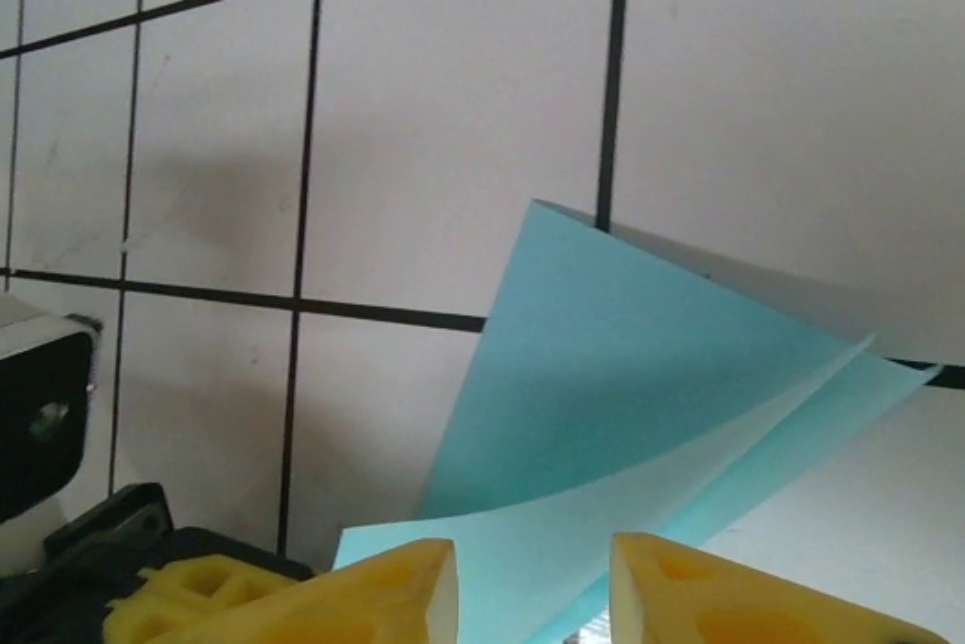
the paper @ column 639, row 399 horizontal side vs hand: right
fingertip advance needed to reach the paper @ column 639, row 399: 6 centimeters
